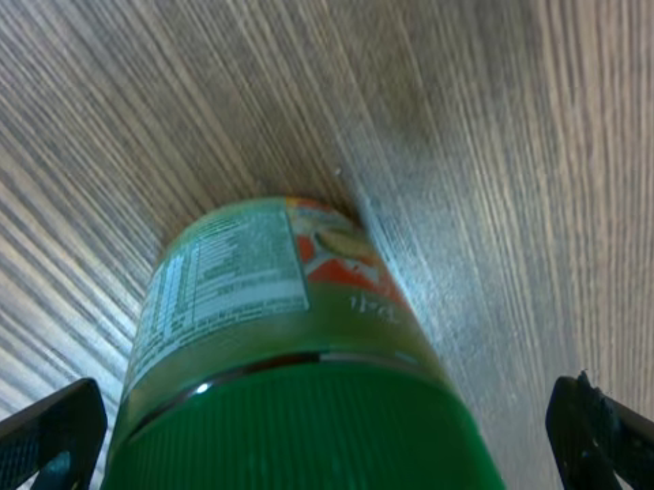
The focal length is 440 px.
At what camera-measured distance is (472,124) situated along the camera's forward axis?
0.12 m

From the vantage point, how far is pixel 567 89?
0.385ft

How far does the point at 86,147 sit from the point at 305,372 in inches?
3.00

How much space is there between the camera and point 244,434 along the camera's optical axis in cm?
5.8

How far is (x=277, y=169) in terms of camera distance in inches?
4.46

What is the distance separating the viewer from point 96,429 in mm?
93

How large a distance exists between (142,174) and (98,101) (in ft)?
0.06

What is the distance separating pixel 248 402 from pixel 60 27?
0.08 meters

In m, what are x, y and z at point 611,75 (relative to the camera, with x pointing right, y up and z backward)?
(0.076, 0.046, -0.118)

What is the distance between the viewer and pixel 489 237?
138 mm

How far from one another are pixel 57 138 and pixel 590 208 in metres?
0.15

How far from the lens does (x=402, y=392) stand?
0.217 feet

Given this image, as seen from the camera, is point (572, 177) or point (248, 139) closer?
point (248, 139)

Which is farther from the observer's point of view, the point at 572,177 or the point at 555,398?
the point at 572,177

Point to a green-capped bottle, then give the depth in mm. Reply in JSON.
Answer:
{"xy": [273, 313], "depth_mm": 75}

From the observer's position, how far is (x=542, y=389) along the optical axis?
188 millimetres

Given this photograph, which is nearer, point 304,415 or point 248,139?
point 304,415

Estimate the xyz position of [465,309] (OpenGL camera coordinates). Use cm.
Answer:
(4.8, -2.2, -15.3)
